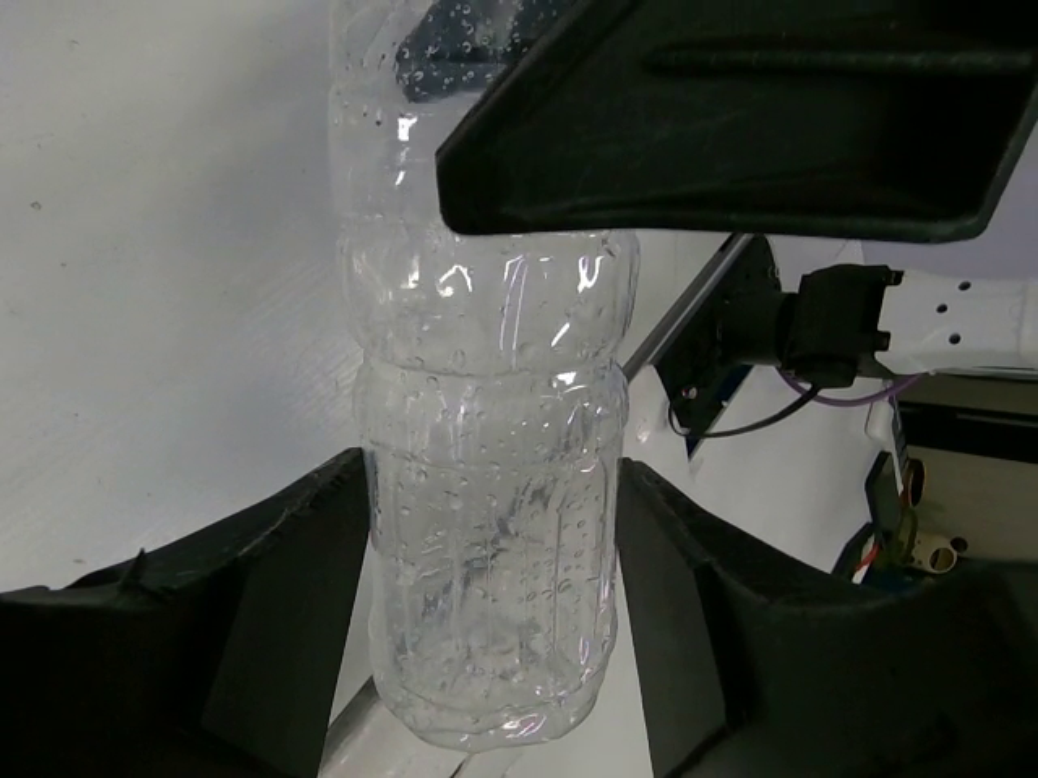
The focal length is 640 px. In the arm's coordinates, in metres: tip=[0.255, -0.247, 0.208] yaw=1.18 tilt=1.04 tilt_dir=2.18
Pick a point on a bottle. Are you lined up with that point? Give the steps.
Bottle: pixel (488, 485)
Going straight down, the gripper lands at: (492, 466)
Error right in the picture ≈ 0.001 m
Error up in the picture ≈ -0.005 m
Picture right, in the arm's axes = (cos(yaw), sin(yaw)) = (cos(1.18), sin(1.18)) = (0.381, 0.925)
Picture up, in the arm's axes = (-sin(yaw), cos(yaw)) = (-0.925, 0.381)
Move = error right · picture right + error up · picture up = 0.001 · (0.381, 0.925) + (-0.005) · (-0.925, 0.381) = (0.005, -0.001) m
Goal = tip + move = (0.255, -0.247) + (0.005, -0.001) = (0.260, -0.248) m
Distance to move = √(0.005² + (-0.001)²) = 0.005 m
Lined up (within 0.02 m)? 0.005 < 0.02, so yes
